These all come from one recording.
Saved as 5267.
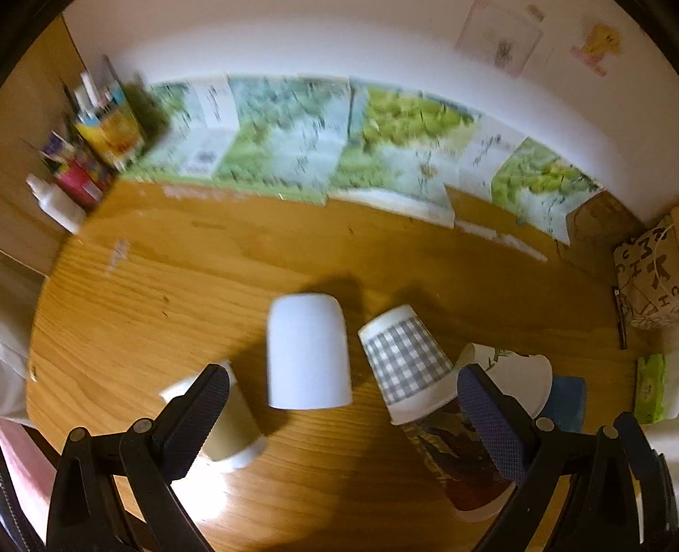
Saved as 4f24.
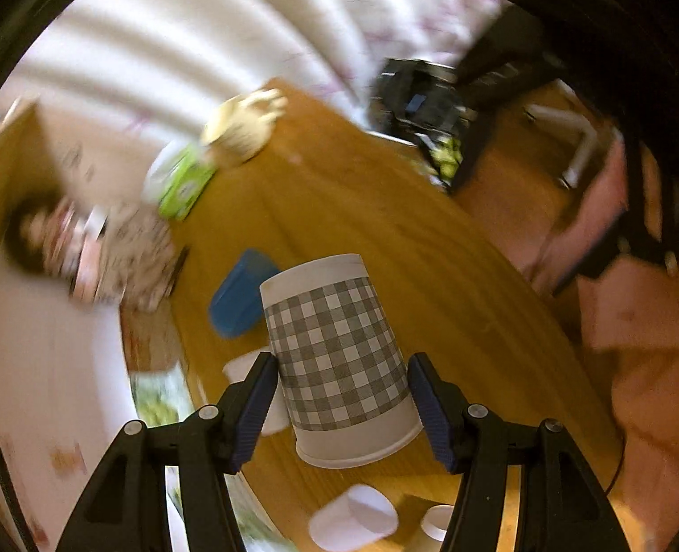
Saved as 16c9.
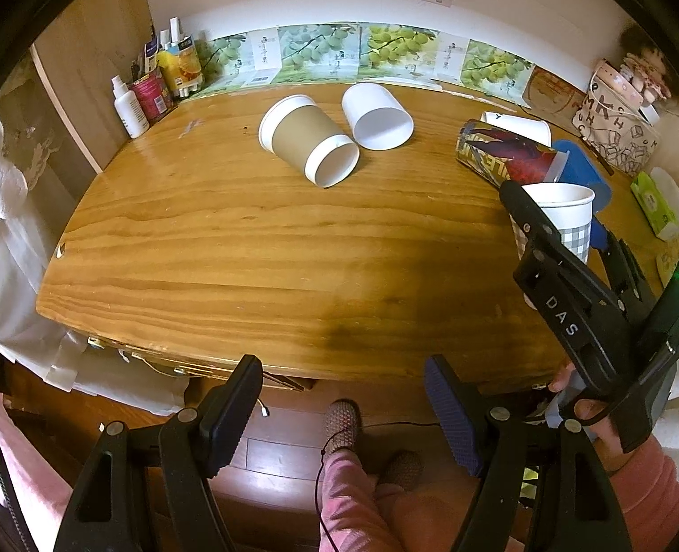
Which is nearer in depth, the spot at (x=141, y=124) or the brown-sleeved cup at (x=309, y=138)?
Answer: brown-sleeved cup at (x=309, y=138)
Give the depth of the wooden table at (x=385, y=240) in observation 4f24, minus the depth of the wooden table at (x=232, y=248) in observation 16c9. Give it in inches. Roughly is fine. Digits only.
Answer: 2
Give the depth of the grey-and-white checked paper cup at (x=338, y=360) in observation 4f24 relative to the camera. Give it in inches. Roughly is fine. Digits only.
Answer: 4
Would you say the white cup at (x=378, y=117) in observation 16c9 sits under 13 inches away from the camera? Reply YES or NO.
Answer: YES.
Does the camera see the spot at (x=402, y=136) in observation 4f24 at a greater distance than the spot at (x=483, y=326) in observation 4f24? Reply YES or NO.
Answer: YES.
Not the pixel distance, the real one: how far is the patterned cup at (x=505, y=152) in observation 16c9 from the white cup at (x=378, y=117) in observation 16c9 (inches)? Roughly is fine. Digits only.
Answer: 5
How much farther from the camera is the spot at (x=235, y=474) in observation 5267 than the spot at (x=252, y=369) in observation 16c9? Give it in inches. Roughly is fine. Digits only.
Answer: 4
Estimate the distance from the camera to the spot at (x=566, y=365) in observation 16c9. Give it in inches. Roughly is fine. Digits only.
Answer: 5
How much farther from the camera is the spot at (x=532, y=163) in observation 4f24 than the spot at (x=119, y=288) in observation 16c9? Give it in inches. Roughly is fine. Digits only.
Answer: 23
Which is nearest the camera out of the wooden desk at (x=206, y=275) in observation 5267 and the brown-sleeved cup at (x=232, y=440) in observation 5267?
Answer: brown-sleeved cup
